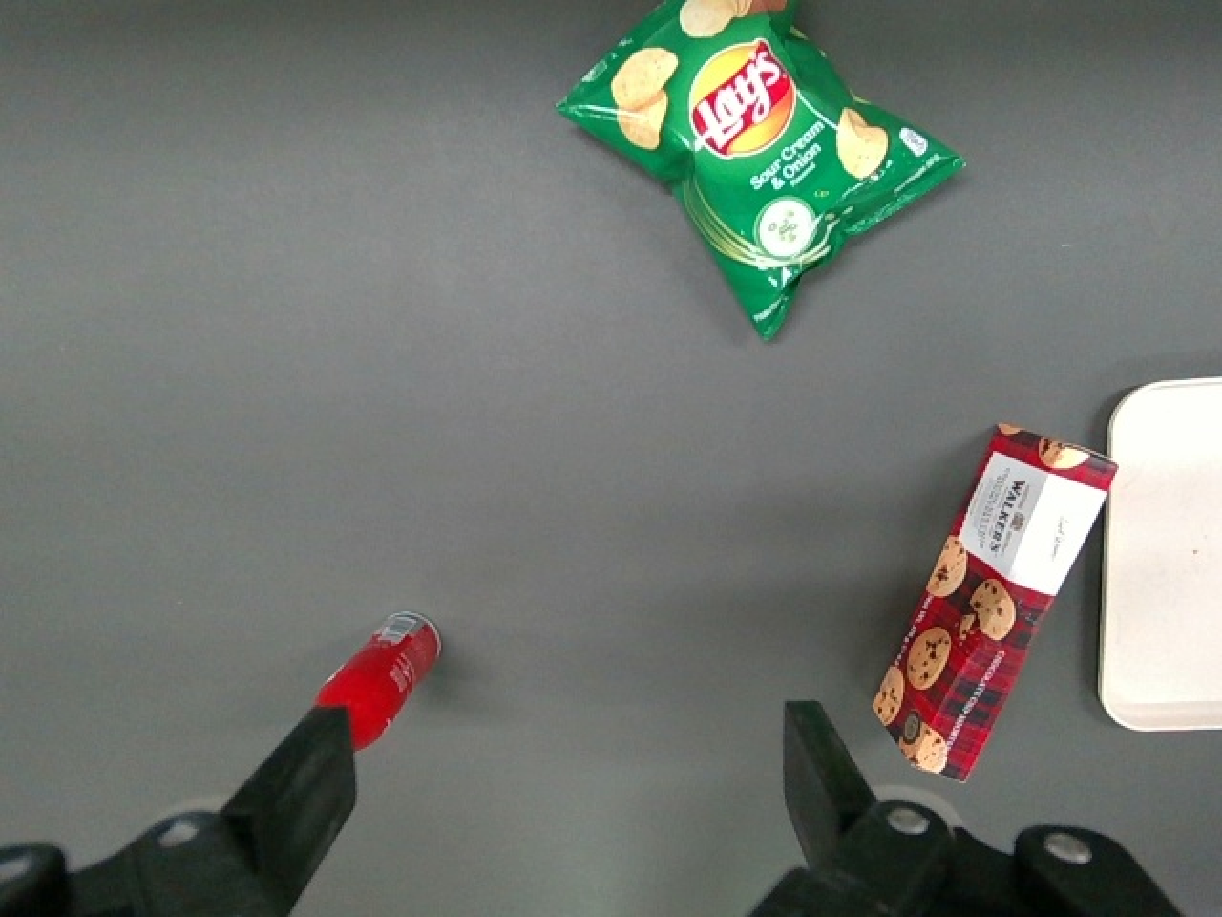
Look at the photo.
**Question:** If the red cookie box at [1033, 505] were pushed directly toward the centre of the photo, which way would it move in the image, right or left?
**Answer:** Left

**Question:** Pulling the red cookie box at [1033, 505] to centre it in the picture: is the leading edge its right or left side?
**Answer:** Left

